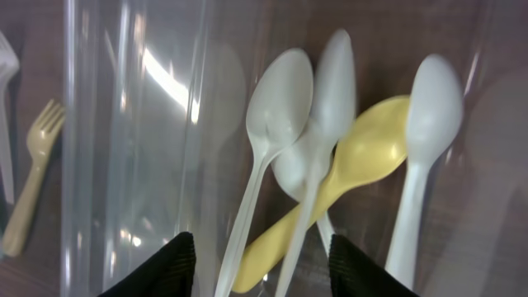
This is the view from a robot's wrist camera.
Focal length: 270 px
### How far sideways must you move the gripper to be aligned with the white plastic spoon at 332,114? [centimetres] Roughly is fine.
4 centimetres to the right

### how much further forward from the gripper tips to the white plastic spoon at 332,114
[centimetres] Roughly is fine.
7 centimetres

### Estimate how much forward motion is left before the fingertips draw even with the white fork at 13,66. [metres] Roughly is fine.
0.16 metres

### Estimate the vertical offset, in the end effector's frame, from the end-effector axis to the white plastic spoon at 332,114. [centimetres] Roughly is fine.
3 centimetres up

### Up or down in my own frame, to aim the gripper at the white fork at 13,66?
up

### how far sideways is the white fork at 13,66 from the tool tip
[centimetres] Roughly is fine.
21 centimetres to the left

